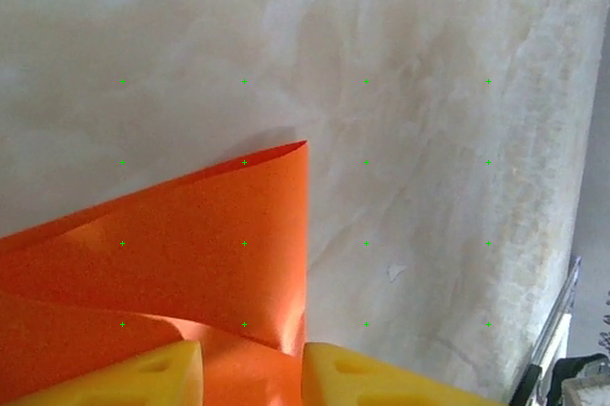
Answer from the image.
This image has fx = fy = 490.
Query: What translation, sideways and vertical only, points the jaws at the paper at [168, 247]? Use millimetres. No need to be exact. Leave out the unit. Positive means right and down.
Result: [-15, -25]
